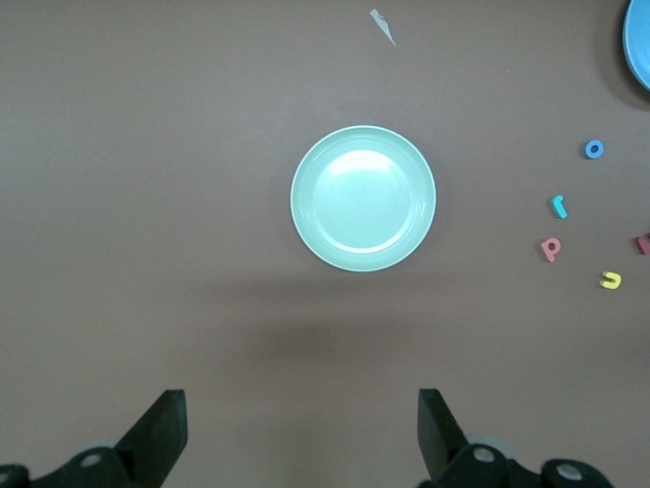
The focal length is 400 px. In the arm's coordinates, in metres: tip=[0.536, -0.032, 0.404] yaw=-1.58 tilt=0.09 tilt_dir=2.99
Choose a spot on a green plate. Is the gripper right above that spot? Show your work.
Green plate: pixel (363, 198)
Spot straight below the gripper: (324, 243)
Gap right in the picture ≈ 0.054 m
Gap up in the picture ≈ 0.061 m
Picture right, in the arm's axes = (cos(yaw), sin(yaw)) = (cos(-1.58), sin(-1.58)) = (-0.009, -1.000)
Picture up, in the arm's axes = (-sin(yaw), cos(yaw)) = (1.000, -0.009)
Move = gap right × picture right + gap up × picture up = 0.054 × (-0.009, -1.000) + 0.061 × (1.000, -0.009) = (0.061, -0.055) m
New position = tip + move = (0.536, -0.032) + (0.061, -0.055) = (0.597, -0.087) m
Length of the move = √(0.061² + (-0.055)²) = 0.082 m
Lined up (within 0.02 m)? 0.082 ≥ 0.02, so no
